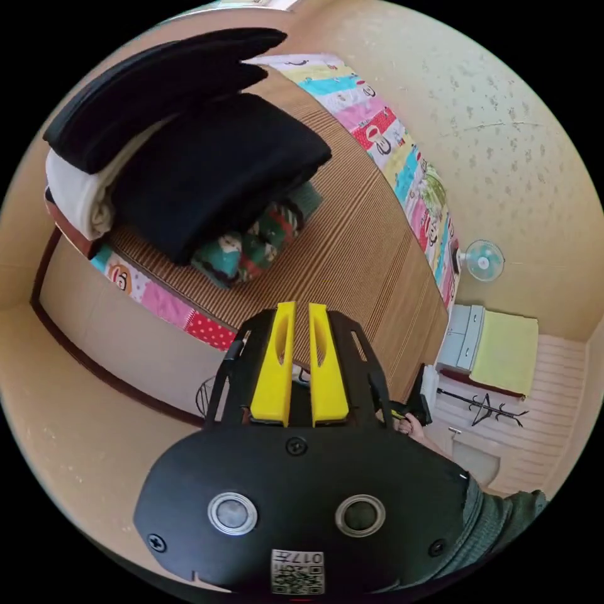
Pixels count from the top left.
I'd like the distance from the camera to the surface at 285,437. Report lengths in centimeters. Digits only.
4.8
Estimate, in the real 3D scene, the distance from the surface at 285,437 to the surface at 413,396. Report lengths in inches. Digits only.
57.1
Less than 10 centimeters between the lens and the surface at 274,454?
Yes
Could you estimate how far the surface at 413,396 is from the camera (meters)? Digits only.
1.080
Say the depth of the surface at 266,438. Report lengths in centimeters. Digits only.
4.8
